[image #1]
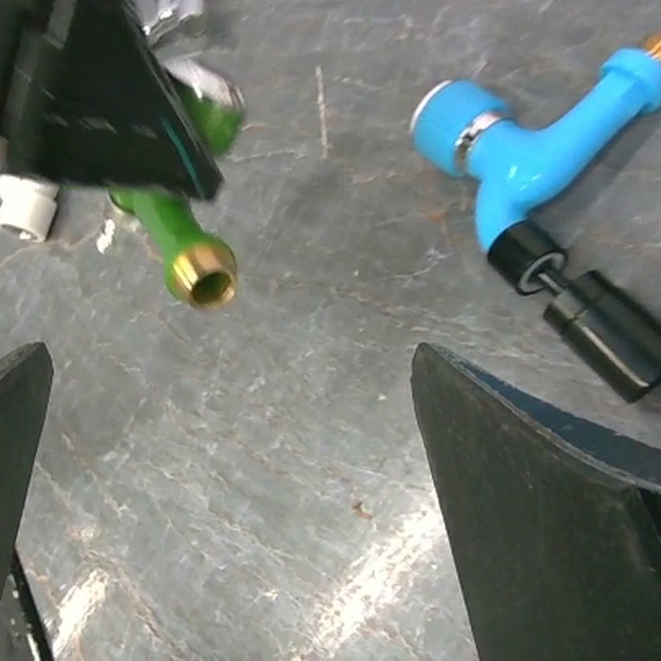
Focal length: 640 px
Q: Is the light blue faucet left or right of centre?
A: Right.
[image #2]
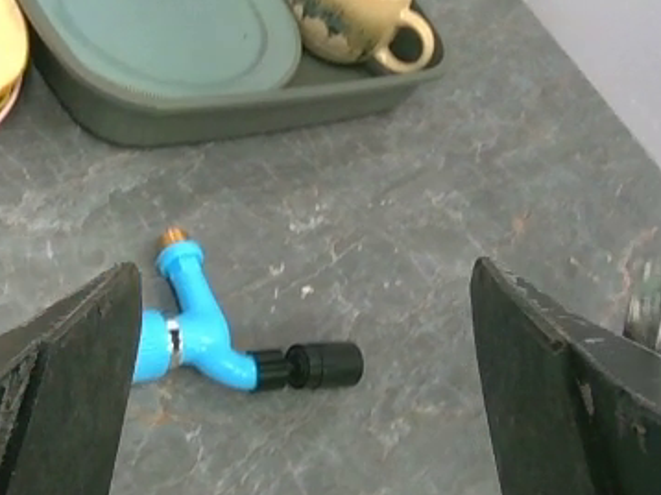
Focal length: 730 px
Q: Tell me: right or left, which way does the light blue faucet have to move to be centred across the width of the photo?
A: Right.
